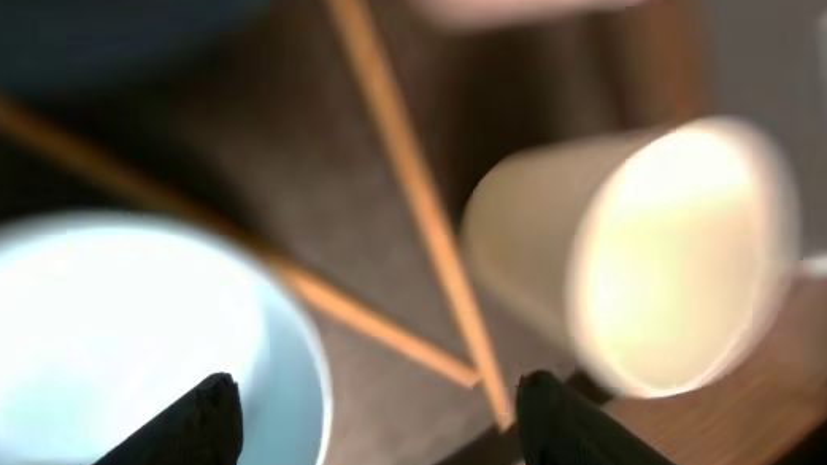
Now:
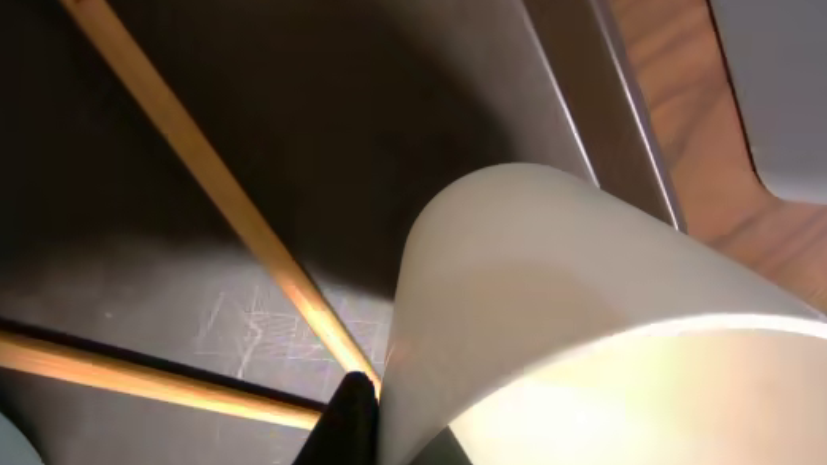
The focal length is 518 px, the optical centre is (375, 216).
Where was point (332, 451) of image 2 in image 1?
on the gripper
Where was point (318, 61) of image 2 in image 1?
[471, 133]
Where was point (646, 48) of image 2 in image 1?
hidden
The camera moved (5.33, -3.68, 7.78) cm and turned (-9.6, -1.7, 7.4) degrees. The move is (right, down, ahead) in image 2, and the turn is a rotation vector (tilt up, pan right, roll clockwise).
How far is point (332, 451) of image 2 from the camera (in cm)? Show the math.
Match in image 1: it moves with the camera, so can't triangulate
Depth by eye ≈ 6.4 cm
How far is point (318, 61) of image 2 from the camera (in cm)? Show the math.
Match in image 1: (471, 133)
Lens distortion: small
With the camera's turn undone = (471, 133) rotated by (9.6, 1.7, -7.4) degrees = (474, 27)
Disparity in x = 474 − 318 = 156 px
Pixels from centre = 474 − 375 = 99 px
Depth = (focal length × move right − pixels from centre × move ahead) ÷ disparity = (518 × 5.33 − 99 × 7.78) ÷ 156 = (2760.94 − 770.22) ÷ 156 = 1990.72 ÷ 156 = 12.8 cm
